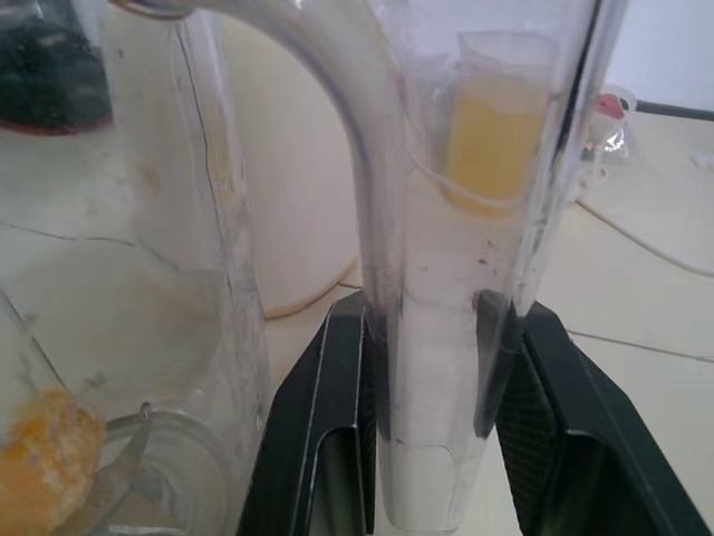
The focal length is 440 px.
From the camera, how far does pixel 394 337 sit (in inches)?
2.72

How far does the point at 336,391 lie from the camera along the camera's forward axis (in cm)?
6.3

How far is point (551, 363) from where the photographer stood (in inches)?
2.58

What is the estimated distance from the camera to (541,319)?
0.073 meters

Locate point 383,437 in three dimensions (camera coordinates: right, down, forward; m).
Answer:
(0.006, 0.031, 0.081)

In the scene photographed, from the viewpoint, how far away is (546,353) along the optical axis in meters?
0.067

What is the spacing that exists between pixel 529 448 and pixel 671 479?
0.057 feet

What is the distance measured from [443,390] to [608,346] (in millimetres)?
203

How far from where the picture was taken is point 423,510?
98 mm

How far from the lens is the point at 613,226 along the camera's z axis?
32.1 cm

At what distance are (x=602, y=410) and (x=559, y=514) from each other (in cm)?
1.7

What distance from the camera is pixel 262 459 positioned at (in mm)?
57

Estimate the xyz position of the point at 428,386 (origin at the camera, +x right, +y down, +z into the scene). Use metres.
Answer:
(0.013, 0.019, 0.072)

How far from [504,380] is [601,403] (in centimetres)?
1.4

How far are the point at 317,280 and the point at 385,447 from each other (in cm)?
13.4

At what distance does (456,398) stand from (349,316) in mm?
22

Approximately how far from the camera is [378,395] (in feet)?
0.247

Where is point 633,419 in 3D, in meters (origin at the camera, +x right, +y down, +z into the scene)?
(0.039, 0.021, 0.061)
